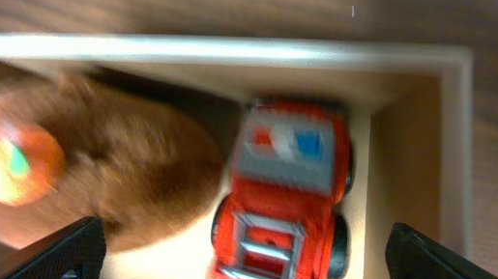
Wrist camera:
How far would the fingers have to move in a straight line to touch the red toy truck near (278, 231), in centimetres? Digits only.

4.8

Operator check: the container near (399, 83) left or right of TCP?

right

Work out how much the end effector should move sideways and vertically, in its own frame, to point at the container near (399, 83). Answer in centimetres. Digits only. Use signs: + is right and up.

6.1, 3.8

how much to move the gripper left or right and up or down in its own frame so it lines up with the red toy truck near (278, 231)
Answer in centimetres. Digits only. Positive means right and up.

1.7, -2.7

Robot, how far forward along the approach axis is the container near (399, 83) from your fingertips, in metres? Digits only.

0.046

